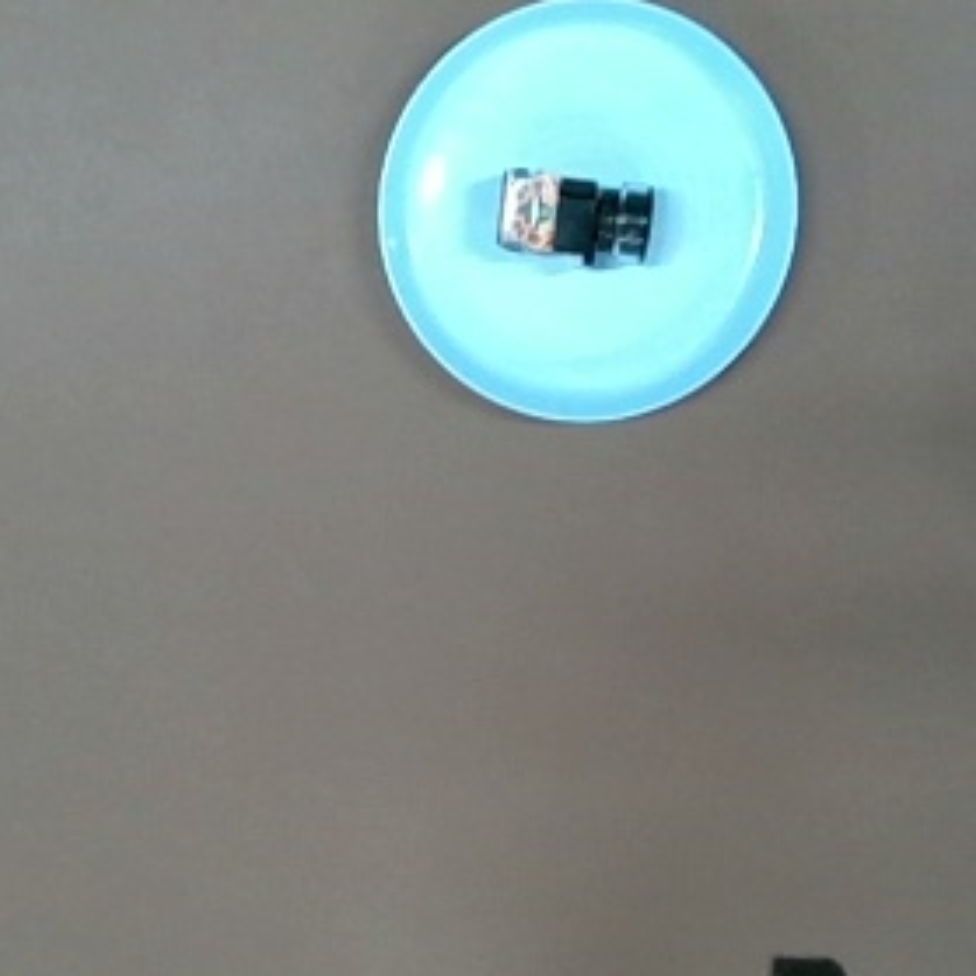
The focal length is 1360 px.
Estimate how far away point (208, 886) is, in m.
0.697
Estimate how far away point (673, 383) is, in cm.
62.1
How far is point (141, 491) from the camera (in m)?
0.659
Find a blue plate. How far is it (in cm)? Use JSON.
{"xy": [589, 85], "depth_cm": 60.5}
